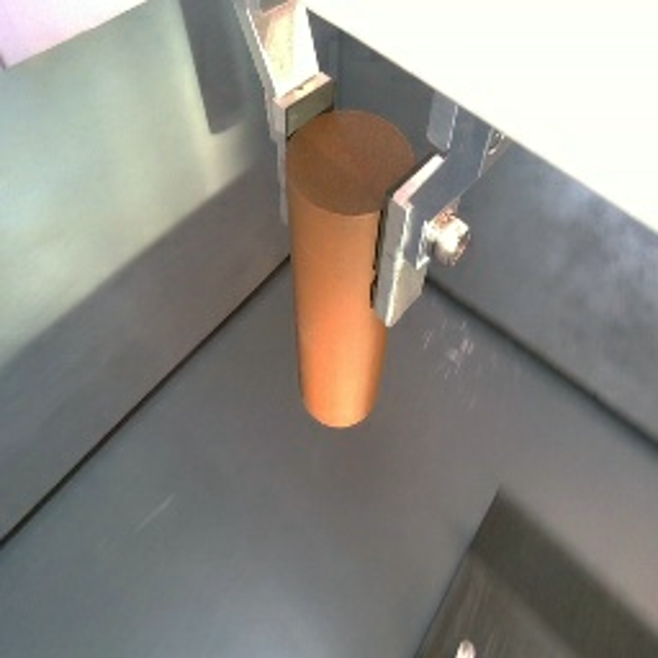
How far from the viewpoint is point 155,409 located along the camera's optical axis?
34.5 centimetres

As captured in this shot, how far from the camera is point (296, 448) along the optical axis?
32.3cm

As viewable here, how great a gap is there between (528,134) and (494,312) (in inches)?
12.43

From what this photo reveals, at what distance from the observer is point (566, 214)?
0.335 meters

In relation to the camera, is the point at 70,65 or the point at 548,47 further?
the point at 70,65

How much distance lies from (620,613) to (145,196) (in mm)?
396

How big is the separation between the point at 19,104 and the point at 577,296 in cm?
44.2

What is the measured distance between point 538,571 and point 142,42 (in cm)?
41.7

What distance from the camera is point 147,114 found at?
1.105 feet

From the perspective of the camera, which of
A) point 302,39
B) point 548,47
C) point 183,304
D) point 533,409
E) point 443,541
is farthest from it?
point 183,304

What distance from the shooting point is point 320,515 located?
0.297m

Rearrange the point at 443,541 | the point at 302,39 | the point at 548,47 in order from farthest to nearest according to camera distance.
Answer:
the point at 443,541, the point at 302,39, the point at 548,47

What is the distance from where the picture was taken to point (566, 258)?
1.095 feet

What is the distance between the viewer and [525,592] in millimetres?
255

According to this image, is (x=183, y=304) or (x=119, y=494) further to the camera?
(x=183, y=304)

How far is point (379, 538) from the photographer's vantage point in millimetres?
288

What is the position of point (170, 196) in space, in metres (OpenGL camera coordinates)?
(-0.131, 0.089, -0.351)

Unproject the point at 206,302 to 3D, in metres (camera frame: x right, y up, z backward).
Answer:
(-0.106, 0.021, -0.373)

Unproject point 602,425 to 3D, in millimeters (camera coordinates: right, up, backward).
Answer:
(228, -57, -322)

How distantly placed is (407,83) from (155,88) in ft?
0.868

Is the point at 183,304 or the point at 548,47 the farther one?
the point at 183,304

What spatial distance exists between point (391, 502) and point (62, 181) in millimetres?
310

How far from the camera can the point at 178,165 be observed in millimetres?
353
